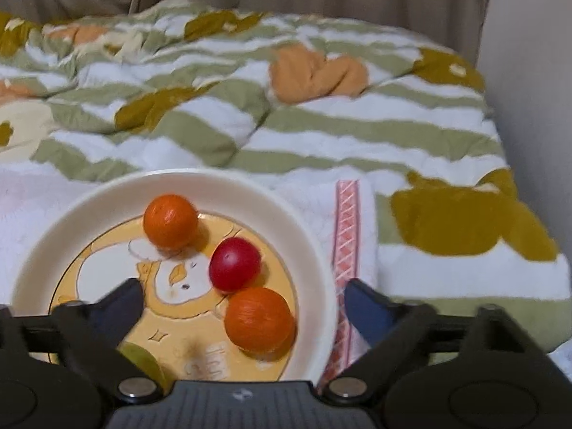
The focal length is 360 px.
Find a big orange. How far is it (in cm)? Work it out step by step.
Position in the image: (259, 322)
Edges: (227, 335), (288, 306)
Size in the image = √((288 − 227)² + (335 − 306)²) = 68 px
Real size ≈ 3.6 cm
Depth = focal length × real size ÷ size in the image = 360 × 3.6 ÷ 68 = 19.1 cm
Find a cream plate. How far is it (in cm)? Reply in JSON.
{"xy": [96, 246], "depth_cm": 24.4}
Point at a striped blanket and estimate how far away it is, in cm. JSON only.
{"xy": [168, 86], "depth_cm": 76.8}
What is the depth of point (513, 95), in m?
0.713
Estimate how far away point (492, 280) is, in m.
0.297
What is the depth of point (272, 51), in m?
0.747
